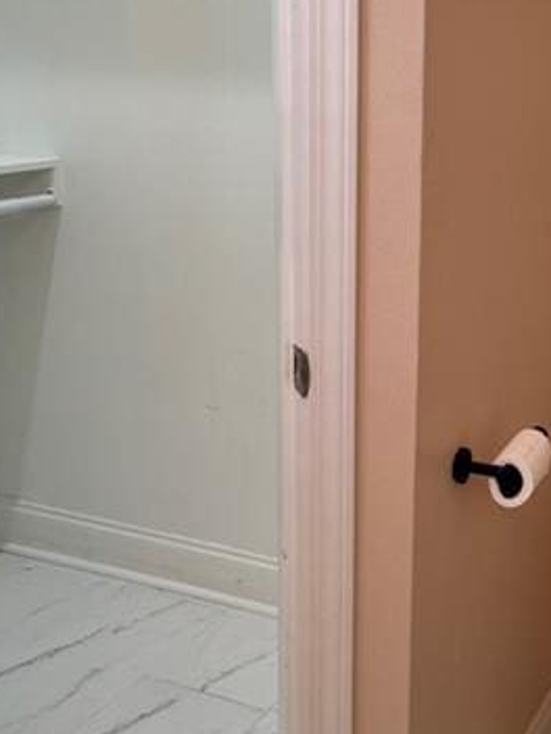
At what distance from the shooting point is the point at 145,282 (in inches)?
102

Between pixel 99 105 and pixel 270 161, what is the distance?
439mm

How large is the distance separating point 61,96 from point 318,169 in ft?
4.90

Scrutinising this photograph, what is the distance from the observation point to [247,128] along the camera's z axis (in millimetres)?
2361

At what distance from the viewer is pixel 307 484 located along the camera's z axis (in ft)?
4.32

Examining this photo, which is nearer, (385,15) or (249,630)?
(385,15)

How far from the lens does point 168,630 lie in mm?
2571

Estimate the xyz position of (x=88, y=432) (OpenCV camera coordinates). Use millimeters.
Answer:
(-442, 155, 2766)

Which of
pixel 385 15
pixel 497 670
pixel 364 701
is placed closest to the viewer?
pixel 385 15

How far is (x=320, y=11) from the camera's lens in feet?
3.81

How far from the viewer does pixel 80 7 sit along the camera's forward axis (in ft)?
8.13

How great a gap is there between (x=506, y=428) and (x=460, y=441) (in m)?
0.19

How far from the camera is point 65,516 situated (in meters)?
2.85

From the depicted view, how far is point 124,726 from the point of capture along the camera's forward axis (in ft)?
7.32

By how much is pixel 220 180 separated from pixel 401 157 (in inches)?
49.6

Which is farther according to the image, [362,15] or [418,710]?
[418,710]

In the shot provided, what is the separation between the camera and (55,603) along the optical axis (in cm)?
270

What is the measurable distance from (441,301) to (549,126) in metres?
0.44

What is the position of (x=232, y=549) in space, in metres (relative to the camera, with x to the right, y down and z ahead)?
(-0.09, 0.42, 2.65)

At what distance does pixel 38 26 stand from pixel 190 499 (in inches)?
44.3

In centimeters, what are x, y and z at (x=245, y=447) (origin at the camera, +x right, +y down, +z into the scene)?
(-6, 18, 257)

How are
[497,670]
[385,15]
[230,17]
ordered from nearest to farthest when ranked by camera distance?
[385,15]
[497,670]
[230,17]
